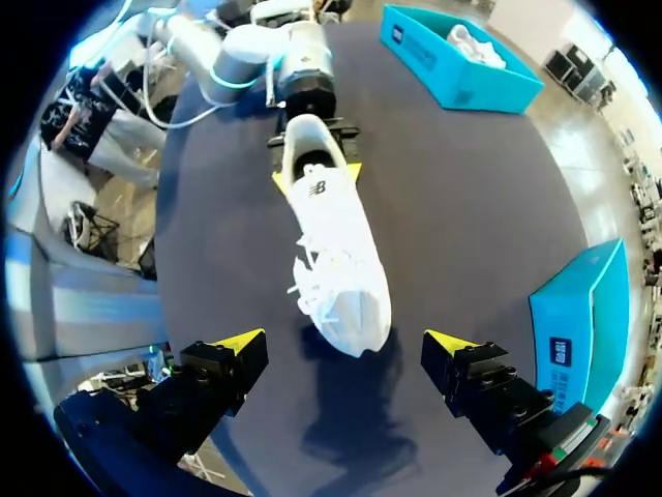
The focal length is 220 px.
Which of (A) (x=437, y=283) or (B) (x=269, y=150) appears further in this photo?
(B) (x=269, y=150)

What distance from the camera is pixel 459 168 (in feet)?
1.069

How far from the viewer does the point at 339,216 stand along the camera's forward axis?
8.24 inches

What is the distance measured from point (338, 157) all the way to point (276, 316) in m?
0.224

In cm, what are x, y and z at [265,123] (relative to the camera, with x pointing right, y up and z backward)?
(-15.6, 25.3, -34.7)

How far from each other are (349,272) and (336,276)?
0.012 m

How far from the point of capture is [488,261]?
297mm

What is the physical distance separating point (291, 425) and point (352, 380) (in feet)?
0.428

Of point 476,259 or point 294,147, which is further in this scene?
point 476,259

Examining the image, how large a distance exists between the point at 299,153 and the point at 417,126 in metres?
0.234

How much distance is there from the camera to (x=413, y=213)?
1.022 feet

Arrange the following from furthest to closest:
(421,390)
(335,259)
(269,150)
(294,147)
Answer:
(269,150) → (421,390) → (294,147) → (335,259)

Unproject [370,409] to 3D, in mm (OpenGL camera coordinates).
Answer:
(37, -228, -261)

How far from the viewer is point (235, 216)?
31.4 centimetres

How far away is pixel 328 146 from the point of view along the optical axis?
0.234m

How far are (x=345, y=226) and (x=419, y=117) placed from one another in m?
0.310

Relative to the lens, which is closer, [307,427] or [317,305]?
[317,305]

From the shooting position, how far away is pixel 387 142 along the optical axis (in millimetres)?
335

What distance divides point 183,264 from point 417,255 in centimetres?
38.3

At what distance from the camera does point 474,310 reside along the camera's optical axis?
285 mm

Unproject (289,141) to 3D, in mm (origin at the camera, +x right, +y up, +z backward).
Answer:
(-68, 135, -230)

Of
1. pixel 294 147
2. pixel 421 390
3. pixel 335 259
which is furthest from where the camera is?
pixel 421 390

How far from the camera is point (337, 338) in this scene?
22.8cm
